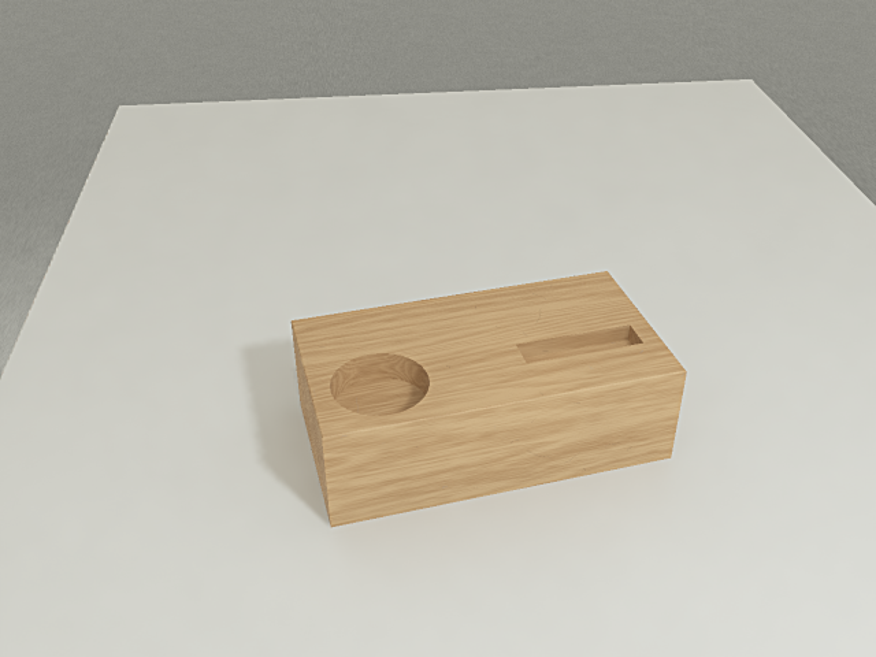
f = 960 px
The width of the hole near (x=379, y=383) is 4.1 cm.
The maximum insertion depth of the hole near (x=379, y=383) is 1.4 cm.
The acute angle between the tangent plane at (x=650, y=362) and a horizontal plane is 0°.
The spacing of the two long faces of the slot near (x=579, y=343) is 1.4 cm.
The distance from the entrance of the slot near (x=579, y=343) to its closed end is 0.8 cm.
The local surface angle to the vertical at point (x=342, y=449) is 0°.
